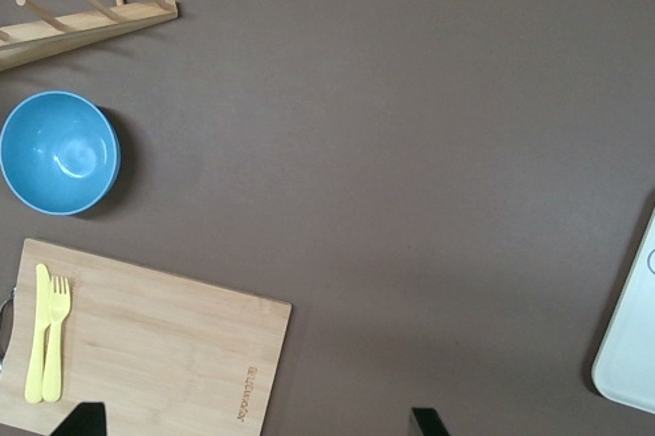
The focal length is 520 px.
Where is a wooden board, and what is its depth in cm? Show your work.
Location: (166, 370)
Edge pixels: (10, 332), (269, 397)
Size in pixels = √((269 - 10)² + (397 - 332)²) = 267 px
True size ≈ 32.7 cm
Depth = focal length · true size / size in pixels = 520 · 32.7 / 267 = 63.7 cm
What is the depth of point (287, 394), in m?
0.625
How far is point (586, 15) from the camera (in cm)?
56.7
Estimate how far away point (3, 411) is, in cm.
63.9
